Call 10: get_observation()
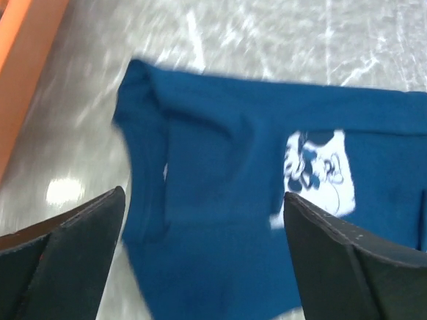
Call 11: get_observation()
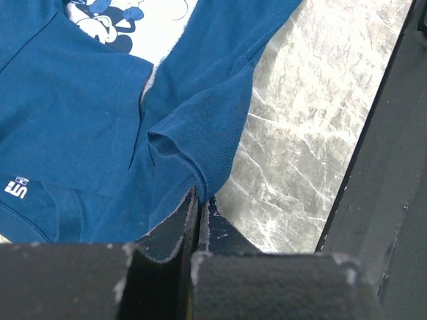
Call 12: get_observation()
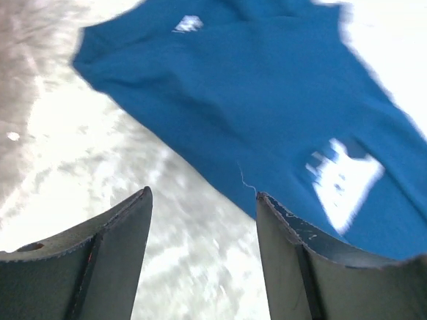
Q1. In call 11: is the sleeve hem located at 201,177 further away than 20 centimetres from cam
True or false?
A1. False

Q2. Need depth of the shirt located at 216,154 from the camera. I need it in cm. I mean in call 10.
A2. About 37.0 centimetres.

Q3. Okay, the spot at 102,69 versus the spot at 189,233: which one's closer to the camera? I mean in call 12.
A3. It's the spot at 102,69.

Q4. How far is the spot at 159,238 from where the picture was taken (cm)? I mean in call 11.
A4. It's roughly 8.3 centimetres from the lens.

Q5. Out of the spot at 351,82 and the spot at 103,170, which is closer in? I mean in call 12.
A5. Going with the spot at 103,170.

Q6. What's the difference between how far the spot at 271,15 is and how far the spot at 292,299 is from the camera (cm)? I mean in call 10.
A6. Close to 10.2 centimetres.

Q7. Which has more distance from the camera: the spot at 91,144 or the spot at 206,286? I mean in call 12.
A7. Looks like the spot at 206,286.

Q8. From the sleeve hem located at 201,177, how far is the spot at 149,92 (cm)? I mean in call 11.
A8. ~18.4 centimetres

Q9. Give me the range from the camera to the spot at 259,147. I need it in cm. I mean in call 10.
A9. Roughly 39.7 centimetres.

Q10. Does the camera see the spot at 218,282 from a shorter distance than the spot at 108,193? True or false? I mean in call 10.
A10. False

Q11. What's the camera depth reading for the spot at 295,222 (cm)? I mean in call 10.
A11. 12.8 centimetres or so.

